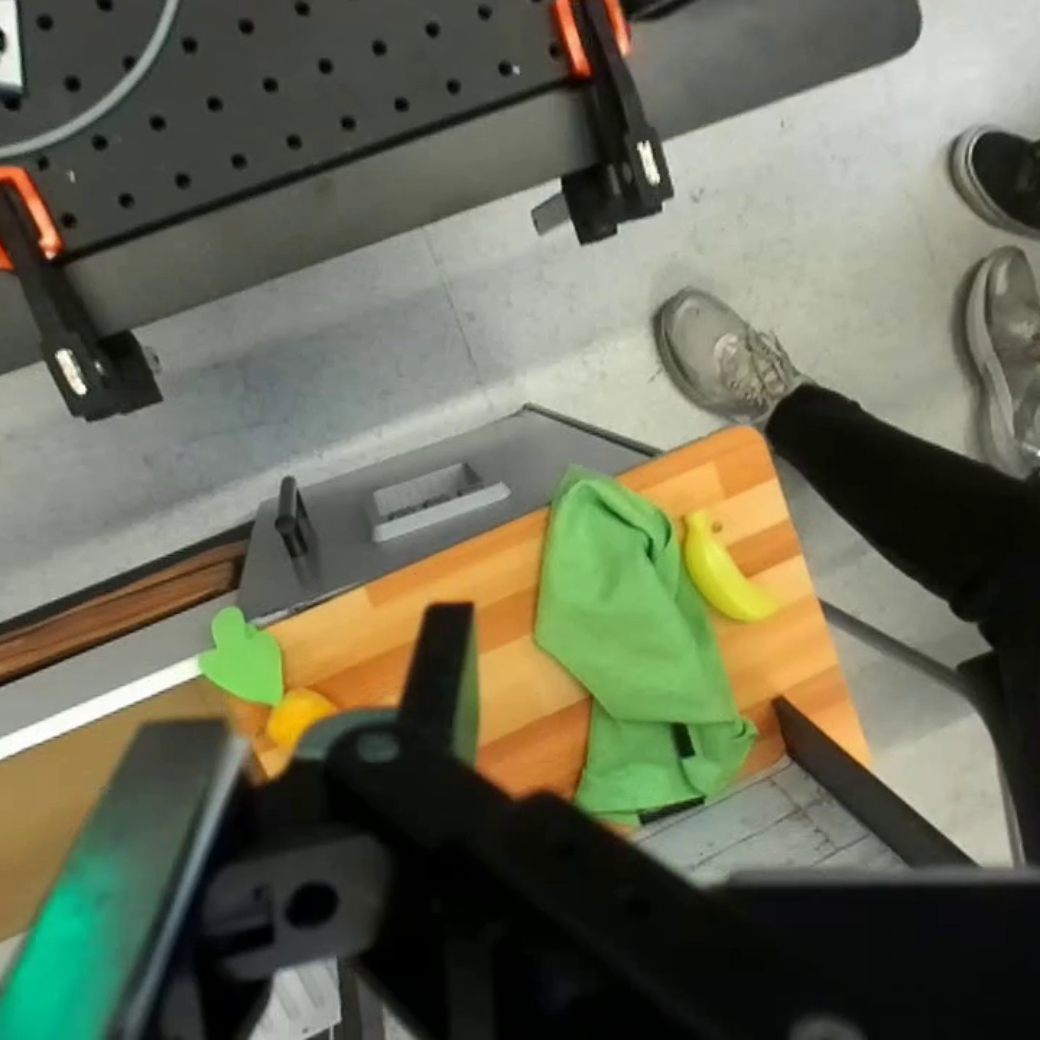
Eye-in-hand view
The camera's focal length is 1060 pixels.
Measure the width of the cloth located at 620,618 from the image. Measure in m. 0.109 meters wide.
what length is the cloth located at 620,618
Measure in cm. Probably 25.1 centimeters.
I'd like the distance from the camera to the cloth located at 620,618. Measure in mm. Roughly 716 millimeters.
